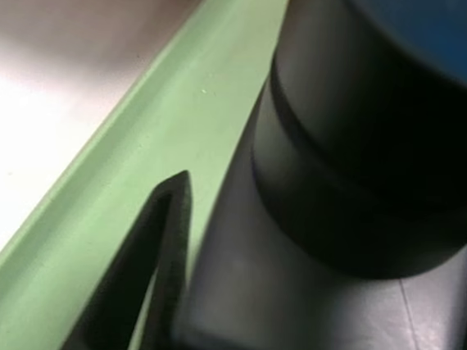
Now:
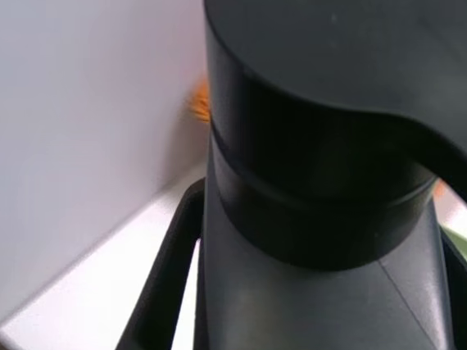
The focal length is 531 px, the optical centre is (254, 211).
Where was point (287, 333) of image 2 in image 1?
moved
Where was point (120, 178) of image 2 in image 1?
out of view
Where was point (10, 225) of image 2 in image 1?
out of view
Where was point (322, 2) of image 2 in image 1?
moved
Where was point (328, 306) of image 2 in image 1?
moved
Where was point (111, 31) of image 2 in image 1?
out of view
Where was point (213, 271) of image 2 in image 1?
on the gripper
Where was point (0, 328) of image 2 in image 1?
out of view
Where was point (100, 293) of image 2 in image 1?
out of view
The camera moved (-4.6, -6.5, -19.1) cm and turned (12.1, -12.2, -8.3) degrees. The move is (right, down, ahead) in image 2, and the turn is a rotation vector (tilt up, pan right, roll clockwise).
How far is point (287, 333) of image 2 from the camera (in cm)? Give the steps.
Same point in image 1: it moved, so can't triangulate
Depth by eye ≈ 10.1 cm
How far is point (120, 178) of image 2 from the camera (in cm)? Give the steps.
Same point in image 1: out of view, so can't triangulate
Depth by eye ≈ 40.6 cm
